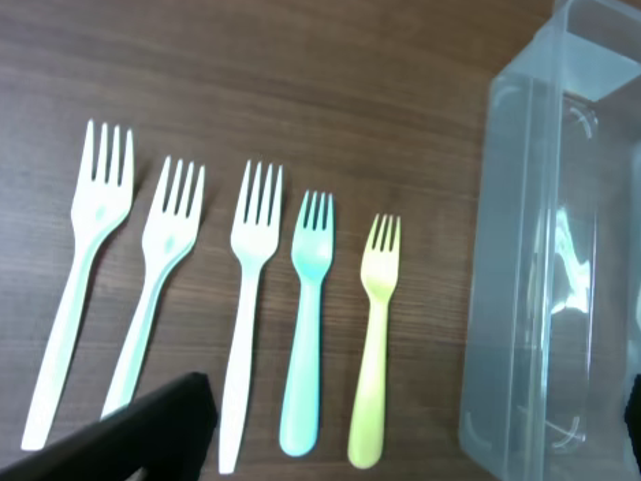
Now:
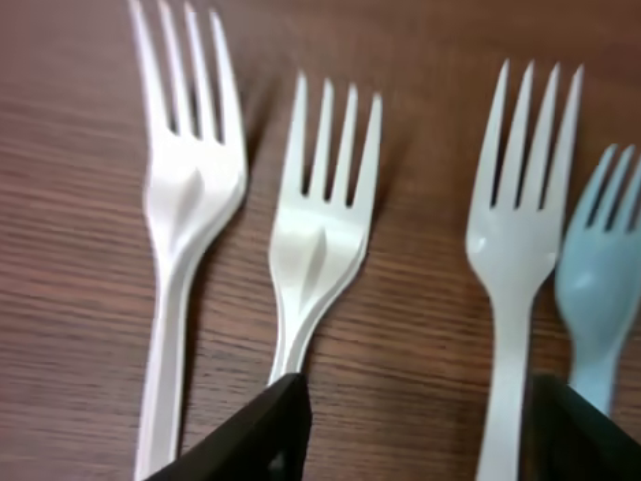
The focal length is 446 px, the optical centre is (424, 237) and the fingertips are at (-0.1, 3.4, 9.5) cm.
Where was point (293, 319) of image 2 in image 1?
[154, 273]
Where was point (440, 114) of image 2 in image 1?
[232, 178]
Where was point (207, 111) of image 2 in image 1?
[113, 171]
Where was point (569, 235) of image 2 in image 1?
[296, 231]
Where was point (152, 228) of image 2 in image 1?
[75, 228]
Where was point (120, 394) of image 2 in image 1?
[36, 327]
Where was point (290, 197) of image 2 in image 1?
[155, 213]
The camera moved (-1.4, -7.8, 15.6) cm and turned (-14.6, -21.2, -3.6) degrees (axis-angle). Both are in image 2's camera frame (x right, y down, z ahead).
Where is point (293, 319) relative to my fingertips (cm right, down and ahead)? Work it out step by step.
Match in image 1: (154, 273)
Lens distortion: small
With the camera's turn undone = (154, 273) rotated by (14.6, 21.2, 3.6) degrees = (346, 150)
Shift in y = 150 - 319 = -169 px
Pixels from centre = 150 - 237 = -87 px
Depth = (focal length * move down - pixels from centre * move ahead) / shift = (446 * (-7.8) - (-87) * 15.6) / (-169) = (-3478.8 - (-1357.2)) / (-169) = -2121.6 / (-169) = 12.6 cm
Right of the camera = (x - centre x) * depth / focal length = (293 - 424) * 12.6 / 446 = -3.7 cm
Down from the camera = (y - centre y) * depth / focal length = (319 - 237) * 12.6 / 446 = 2.3 cm
From the fingertips = (right, down, depth) - fingertips = (-3.7, 2.3, 12.6) - (-0.1, 3.4, 9.5) = (-3.6, -1.1, 3.1) cm
Would closing now pinch that exact spot? no
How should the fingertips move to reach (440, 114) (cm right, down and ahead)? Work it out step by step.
Match in image 1: (232, 178)
Lens distortion: small
With the camera's turn undone = (232, 178) rotated by (14.6, 21.2, 3.6) degrees = (409, 58)
Shift in y = 58 - 114 = -56 px
Pixels from centre = 58 - 237 = -179 px
Depth = (focal length * move down - pixels from centre * move ahead) / shift = (446 * (-7.8) - (-179) * 15.6) / (-56) = (-3478.8 - (-2792.4)) / (-56) = -686.4 / (-56) = 12.3 cm
Right of the camera = (x - centre x) * depth / focal length = (440 - 424) * 12.3 / 446 = 0.4 cm
Down from the camera = (y - centre y) * depth / focal length = (114 - 237) * 12.3 / 446 = -3.4 cm
From the fingertips = (right, down, depth) - fingertips = (0.4, -3.4, 12.3) - (-0.1, 3.4, 9.5) = (0.5, -6.8, 2.8) cm
Would closing now pinch that exact spot? no
